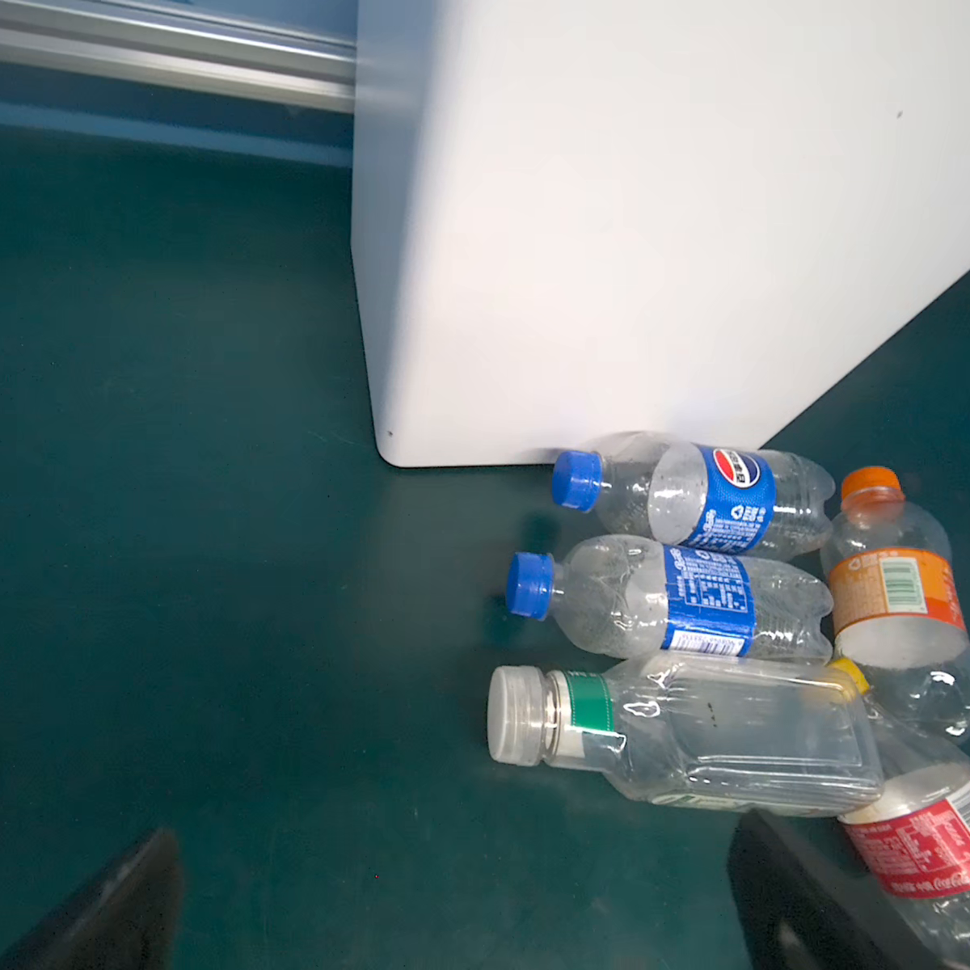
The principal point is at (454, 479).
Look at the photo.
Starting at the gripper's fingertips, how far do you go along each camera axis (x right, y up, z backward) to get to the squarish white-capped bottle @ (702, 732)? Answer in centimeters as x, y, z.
(10.8, -2.9, -13.3)

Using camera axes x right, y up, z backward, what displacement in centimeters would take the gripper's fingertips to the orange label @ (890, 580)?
(24.1, 2.4, -19.9)

